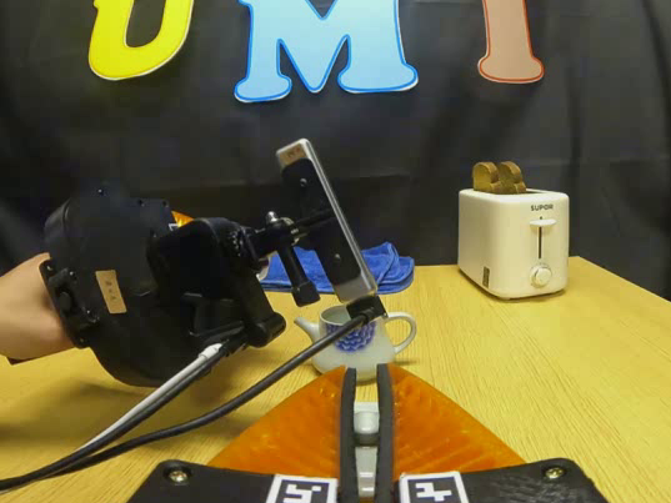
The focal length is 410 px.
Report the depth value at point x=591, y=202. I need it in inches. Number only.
27.0
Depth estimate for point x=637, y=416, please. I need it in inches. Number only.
8.5
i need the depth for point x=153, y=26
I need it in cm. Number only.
66.9
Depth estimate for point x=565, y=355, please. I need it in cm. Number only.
34.6
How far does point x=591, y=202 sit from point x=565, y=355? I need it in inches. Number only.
19.7
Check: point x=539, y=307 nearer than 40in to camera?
yes
